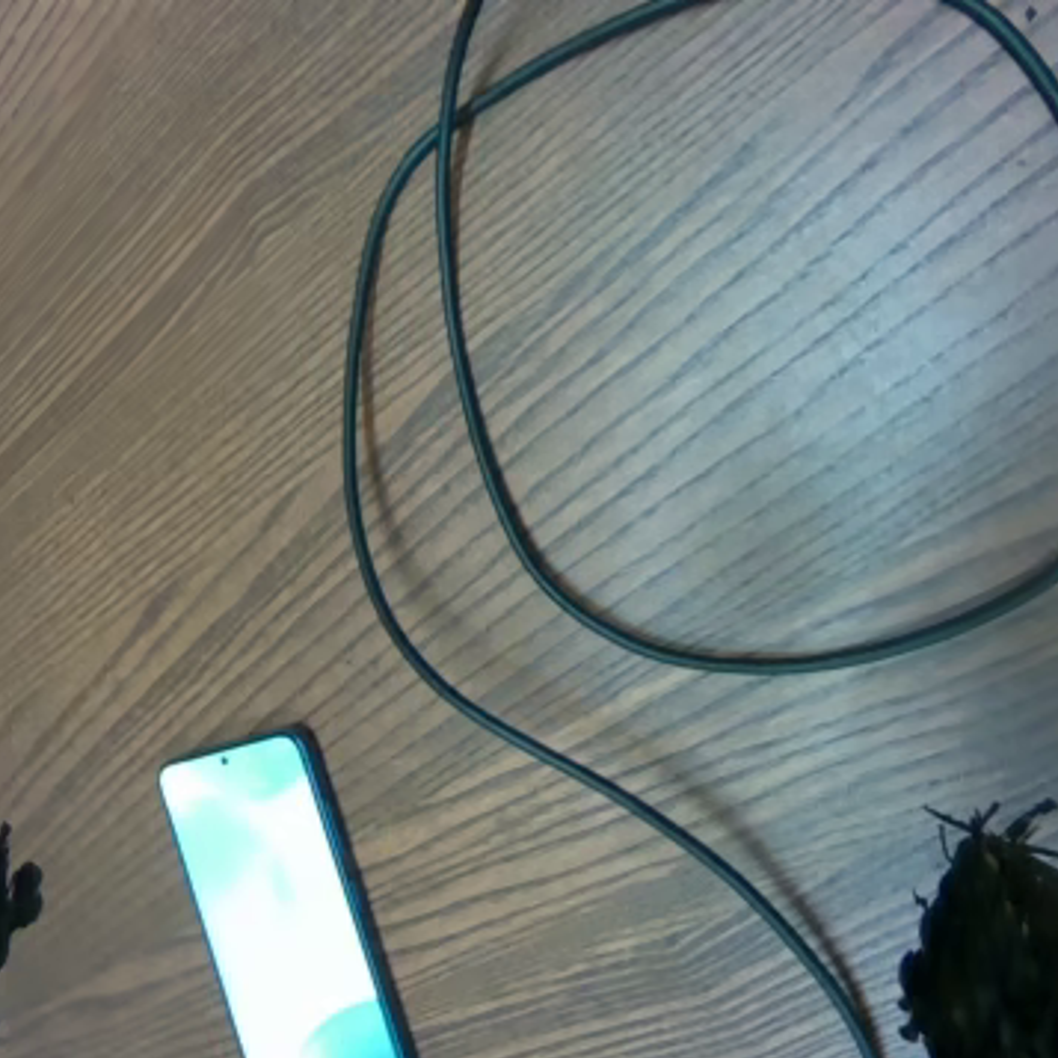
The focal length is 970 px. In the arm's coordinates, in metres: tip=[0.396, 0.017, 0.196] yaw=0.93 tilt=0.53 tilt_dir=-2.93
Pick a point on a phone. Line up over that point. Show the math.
Phone: pixel (312, 997)
Going straight down, the gripper lands at: (765, 592)
Error right in the picture: about -0.156 m
Error up in the picture: about -0.162 m
Picture right, in the arm's axes = (cos(yaw), sin(yaw)) = (cos(0.93), sin(0.93)) = (0.598, 0.802)
Picture up, in the arm's axes = (-sin(yaw), cos(yaw)) = (-0.802, 0.598)
Move = error right * picture right + error up * picture up = -0.156 * (0.598, 0.802) + (-0.162) * (-0.802, 0.598) = (0.037, -0.222) m
Goal = tip + move = (0.396, 0.017) + (0.037, -0.222) = (0.433, -0.205) m
Length of the move = sqrt(0.037^2 + (-0.222)^2) = 0.225 m
Lined up before the move (within 0.02 m)? 0.225 >= 0.02, so no
